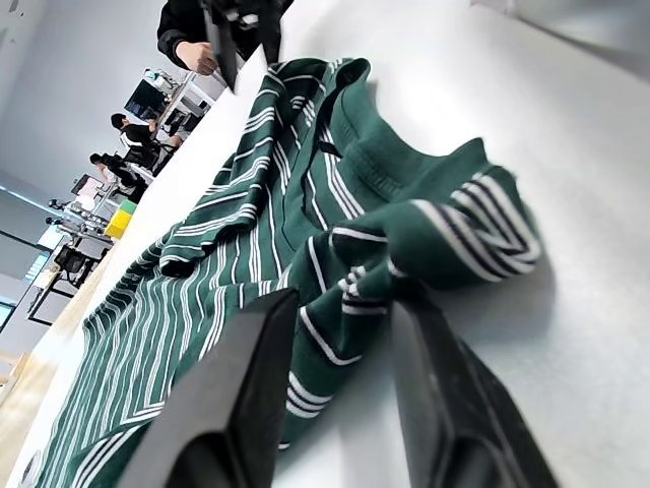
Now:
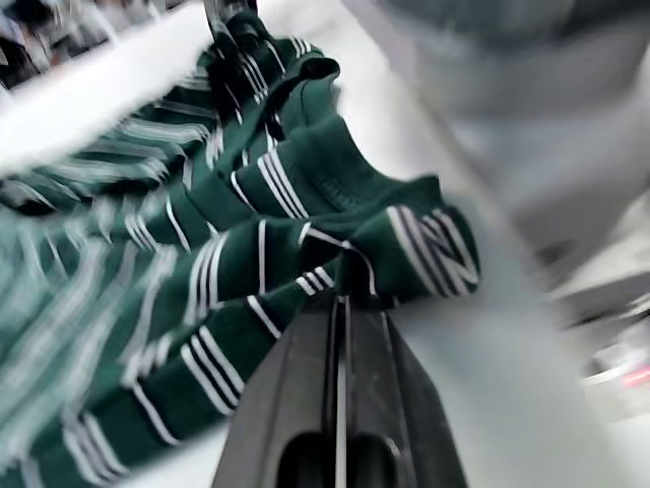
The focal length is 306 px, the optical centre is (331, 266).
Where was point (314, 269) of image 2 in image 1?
moved
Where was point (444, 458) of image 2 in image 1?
on the gripper
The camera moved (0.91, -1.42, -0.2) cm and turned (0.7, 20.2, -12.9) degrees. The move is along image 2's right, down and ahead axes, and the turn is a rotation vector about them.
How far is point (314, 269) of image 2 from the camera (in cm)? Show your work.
Same point in image 1: it moved, so can't triangulate
Depth ~ 10.6 cm
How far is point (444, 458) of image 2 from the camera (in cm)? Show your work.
Same point in image 1: it moves with the camera, so can't triangulate
Depth ~ 5.1 cm
